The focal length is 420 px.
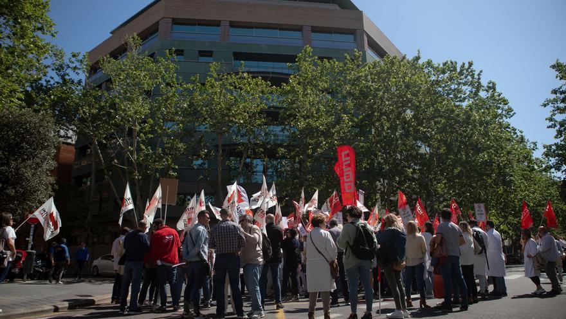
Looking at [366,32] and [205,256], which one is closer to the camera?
[205,256]

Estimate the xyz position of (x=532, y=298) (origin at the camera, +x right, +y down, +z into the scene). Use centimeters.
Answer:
(581, 323, 971)

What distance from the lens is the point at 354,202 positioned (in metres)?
10.9

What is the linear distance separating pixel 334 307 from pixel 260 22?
3382cm

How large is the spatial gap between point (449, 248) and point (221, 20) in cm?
3447

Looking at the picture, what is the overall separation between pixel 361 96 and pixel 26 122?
1903cm

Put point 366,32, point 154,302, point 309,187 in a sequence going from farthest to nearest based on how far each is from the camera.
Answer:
point 366,32
point 309,187
point 154,302

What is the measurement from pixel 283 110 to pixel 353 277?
845 inches

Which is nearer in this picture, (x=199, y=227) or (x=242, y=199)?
(x=199, y=227)

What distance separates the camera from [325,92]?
2881cm

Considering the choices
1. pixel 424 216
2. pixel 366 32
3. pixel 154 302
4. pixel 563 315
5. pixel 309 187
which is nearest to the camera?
pixel 563 315

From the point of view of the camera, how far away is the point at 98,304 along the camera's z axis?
1051 cm

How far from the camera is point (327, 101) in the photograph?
2852 centimetres

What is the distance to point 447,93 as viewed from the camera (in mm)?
27688

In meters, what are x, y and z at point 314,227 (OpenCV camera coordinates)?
(0.55, 1.18, 7.21)

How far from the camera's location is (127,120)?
1011 inches

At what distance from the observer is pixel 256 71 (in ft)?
120

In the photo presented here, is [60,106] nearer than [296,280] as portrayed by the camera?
No

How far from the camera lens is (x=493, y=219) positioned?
43531 mm

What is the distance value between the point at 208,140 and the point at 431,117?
17713mm

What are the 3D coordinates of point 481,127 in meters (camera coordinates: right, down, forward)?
(12.32, -2.00, 25.94)

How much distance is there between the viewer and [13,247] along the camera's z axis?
8016mm

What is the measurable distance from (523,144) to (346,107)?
21.7m
